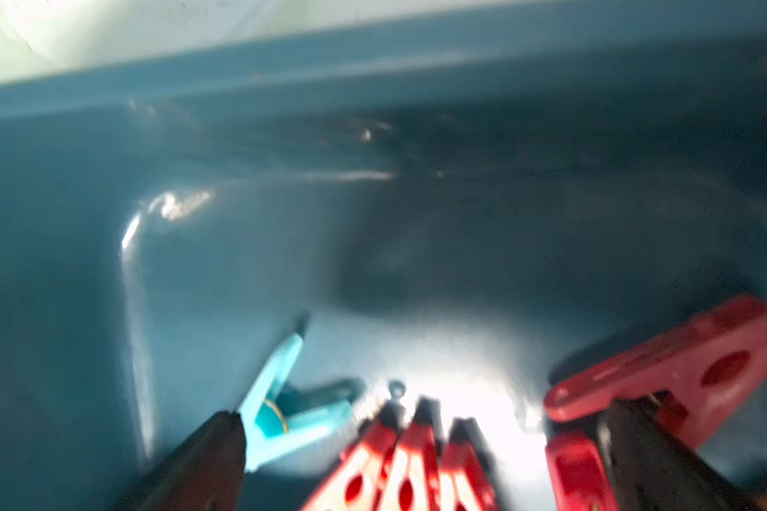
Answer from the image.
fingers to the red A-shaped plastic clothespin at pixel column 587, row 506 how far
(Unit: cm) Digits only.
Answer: 5.0
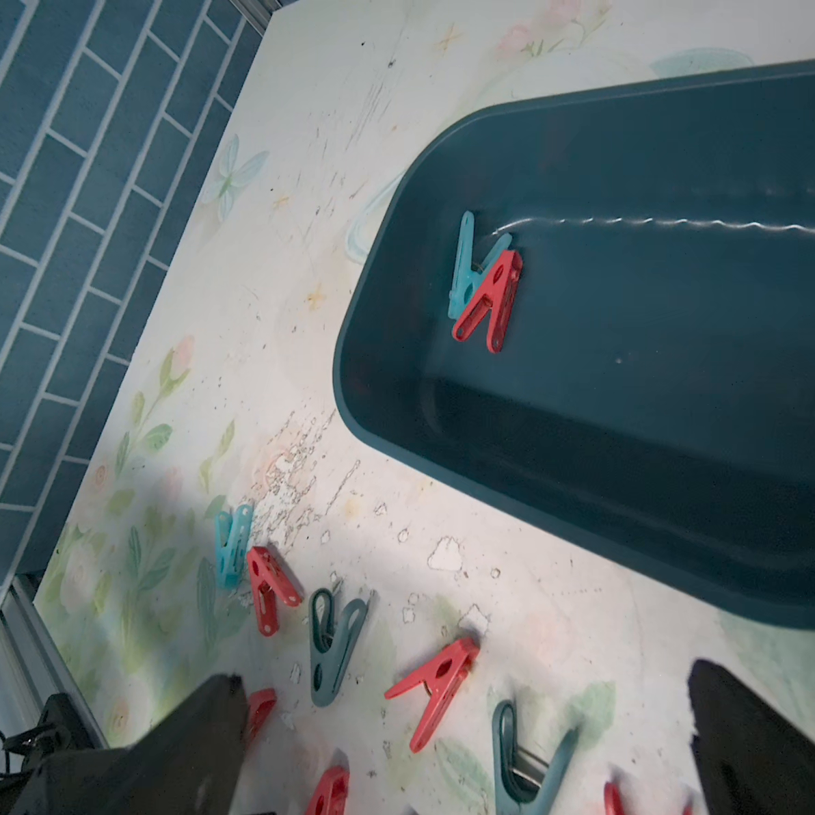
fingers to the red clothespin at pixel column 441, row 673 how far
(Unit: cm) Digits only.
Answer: 14.6
